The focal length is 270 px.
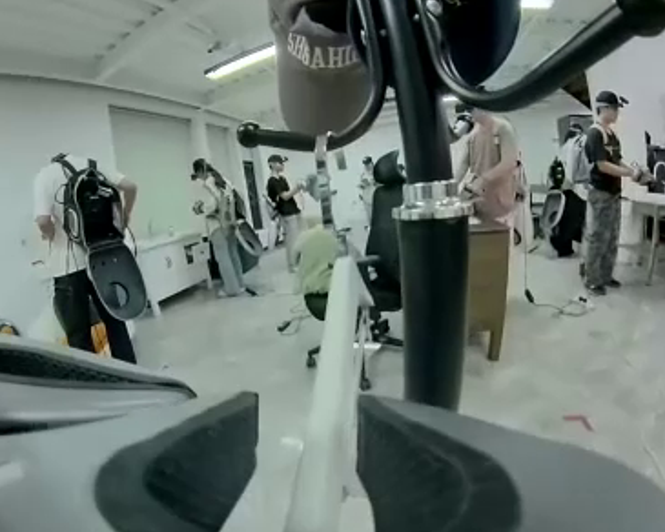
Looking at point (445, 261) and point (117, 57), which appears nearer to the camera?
point (445, 261)

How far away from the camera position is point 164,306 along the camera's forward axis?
9.706 ft

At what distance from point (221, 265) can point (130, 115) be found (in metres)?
2.274

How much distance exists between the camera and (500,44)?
13.5 centimetres

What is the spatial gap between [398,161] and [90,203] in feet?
5.573

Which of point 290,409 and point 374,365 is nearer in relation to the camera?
point 290,409

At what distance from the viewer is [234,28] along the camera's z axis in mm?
2193

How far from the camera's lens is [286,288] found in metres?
3.133

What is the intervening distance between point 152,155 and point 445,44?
395.7cm

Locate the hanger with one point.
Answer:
(321, 398)

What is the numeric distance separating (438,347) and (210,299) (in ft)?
10.748

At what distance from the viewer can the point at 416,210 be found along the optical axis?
0.176 metres

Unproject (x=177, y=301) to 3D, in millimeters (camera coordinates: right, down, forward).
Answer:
(-1913, 451, 3093)

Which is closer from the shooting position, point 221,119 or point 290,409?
point 290,409

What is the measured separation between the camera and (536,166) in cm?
405.5

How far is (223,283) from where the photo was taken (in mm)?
3307

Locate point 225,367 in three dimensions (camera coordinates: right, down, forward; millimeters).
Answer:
(-715, 689, 1713)

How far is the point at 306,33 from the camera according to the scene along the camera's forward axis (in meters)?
0.186
